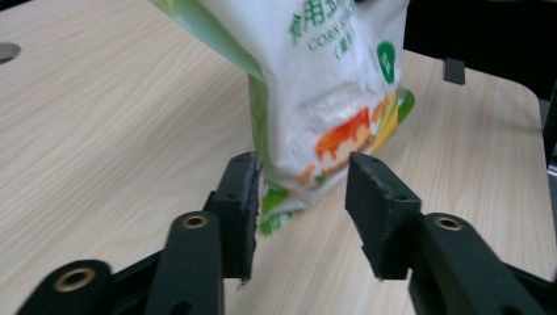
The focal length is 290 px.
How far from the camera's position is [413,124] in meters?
0.256

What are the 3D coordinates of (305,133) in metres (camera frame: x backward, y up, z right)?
(-0.147, 0.013, 0.014)

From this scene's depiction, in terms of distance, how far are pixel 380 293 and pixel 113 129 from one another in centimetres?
23.1

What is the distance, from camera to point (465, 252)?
6.0 cm

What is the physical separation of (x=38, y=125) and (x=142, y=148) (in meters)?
0.094

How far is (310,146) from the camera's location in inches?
5.95

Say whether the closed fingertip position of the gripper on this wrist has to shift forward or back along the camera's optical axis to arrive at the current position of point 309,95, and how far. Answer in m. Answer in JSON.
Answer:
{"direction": "forward", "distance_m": 0.026}

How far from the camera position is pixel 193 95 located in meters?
0.265

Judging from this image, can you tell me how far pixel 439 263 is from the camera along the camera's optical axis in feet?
0.199

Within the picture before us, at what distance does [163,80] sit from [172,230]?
24.6 cm

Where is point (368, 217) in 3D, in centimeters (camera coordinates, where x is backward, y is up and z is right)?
(-8.8, -1.8, 2.8)

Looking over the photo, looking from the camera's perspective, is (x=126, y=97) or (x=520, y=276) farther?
(x=126, y=97)

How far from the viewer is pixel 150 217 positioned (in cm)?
18.8

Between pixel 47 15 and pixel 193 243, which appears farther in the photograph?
pixel 47 15

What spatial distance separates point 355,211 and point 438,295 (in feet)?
0.125

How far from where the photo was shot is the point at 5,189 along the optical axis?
7.68 inches

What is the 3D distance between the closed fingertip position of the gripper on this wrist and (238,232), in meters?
0.046

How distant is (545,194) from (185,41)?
36.3 cm

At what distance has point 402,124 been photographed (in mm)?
255

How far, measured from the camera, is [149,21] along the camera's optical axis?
0.345 m

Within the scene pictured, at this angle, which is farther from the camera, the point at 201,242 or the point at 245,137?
the point at 245,137

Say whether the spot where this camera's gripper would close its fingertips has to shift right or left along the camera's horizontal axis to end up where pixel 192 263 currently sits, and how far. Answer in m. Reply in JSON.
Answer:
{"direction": "left", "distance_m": 0.026}

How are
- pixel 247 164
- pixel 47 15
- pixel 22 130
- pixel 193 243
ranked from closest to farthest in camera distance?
pixel 193 243, pixel 247 164, pixel 22 130, pixel 47 15

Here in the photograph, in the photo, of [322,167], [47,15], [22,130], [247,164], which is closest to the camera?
[247,164]

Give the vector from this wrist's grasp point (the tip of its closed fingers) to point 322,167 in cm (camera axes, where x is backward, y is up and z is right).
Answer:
(-4.6, 0.2, 1.5)

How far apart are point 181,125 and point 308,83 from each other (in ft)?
0.464

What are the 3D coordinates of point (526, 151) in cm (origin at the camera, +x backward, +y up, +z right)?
(-24.2, 0.5, 21.2)
